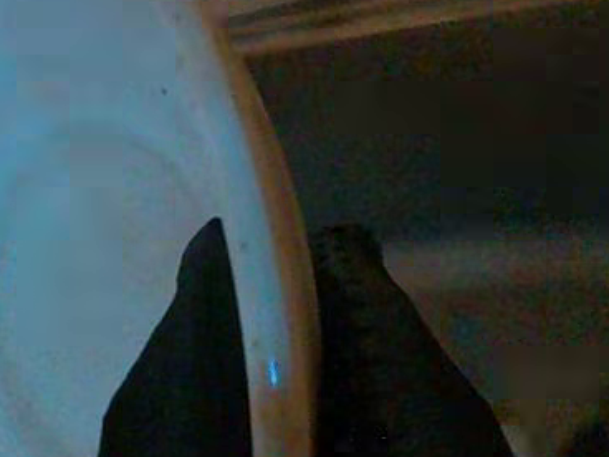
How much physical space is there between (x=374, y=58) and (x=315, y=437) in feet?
1.02

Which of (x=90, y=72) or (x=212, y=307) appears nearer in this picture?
(x=212, y=307)

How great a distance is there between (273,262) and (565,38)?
12.80 inches

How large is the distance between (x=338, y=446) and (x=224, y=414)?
11 mm

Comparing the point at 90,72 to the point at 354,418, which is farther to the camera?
the point at 90,72

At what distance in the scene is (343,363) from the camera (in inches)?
2.71

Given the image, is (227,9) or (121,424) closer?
(121,424)

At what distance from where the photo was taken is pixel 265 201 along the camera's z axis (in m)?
0.06

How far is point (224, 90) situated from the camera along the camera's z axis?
5.9 cm

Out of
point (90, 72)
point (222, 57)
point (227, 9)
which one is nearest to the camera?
point (222, 57)

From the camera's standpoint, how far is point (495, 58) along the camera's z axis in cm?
35.1

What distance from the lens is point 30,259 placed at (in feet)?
0.45

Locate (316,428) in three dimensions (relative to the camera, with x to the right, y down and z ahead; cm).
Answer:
(0.1, 1.9, 6.6)

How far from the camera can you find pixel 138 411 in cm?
6.3

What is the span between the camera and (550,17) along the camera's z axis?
1.107 feet

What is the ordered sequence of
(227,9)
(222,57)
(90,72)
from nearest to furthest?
(222,57) → (90,72) → (227,9)

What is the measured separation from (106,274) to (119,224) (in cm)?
1.1

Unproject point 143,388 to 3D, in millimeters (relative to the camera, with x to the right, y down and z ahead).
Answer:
(-16, 16, 65)

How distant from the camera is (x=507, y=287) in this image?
423 mm

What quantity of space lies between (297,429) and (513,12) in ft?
1.05

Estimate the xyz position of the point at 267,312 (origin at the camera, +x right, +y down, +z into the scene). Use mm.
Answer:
(-4, 8, 61)

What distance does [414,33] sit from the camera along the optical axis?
345 mm

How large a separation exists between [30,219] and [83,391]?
38 mm
